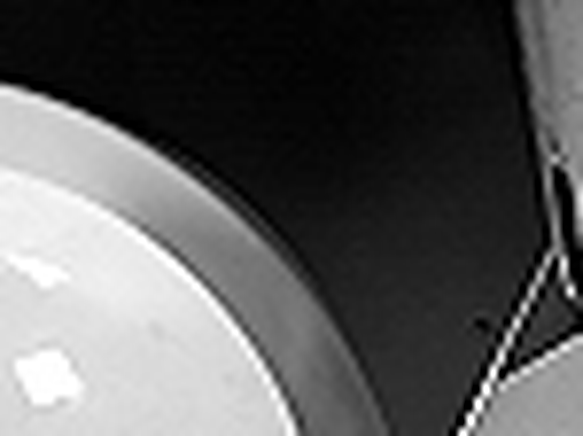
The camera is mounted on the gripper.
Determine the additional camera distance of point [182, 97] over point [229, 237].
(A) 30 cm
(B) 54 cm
A
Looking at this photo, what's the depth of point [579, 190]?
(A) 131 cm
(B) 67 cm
B
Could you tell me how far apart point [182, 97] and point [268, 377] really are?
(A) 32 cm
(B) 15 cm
A
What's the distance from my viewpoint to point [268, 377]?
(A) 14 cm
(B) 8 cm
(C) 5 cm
A
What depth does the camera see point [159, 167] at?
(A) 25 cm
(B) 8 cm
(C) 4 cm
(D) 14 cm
D
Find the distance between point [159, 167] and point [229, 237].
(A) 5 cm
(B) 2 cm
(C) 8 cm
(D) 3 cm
B
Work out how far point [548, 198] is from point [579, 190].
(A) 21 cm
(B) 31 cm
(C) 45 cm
B
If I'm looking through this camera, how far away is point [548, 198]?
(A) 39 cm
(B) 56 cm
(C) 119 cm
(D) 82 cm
A
